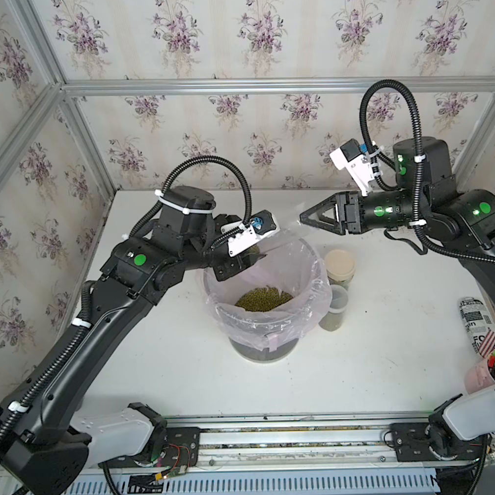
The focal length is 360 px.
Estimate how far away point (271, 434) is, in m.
0.767
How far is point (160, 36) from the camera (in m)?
0.894
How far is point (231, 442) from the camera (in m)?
0.762
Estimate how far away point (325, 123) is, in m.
1.095
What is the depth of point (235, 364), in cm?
86.7
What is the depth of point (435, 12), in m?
0.871
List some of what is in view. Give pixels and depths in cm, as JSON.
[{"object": "jar with beige lid", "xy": [341, 269], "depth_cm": 85.6}, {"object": "mung beans in bin", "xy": [261, 299], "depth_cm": 93.3}, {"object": "mesh bin with plastic bag", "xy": [264, 311], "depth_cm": 66.1}, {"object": "open clear jar", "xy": [333, 321], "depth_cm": 92.1}, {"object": "pink pen holder cup", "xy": [480, 373], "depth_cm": 76.2}, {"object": "aluminium base rail", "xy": [304, 458], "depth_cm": 73.8}]
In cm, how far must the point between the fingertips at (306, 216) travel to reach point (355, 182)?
10.6
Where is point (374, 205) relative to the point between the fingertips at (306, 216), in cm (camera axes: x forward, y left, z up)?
-7.6, -9.5, 1.5
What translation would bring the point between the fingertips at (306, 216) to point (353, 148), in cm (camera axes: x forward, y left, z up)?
-5.5, -6.8, 10.5
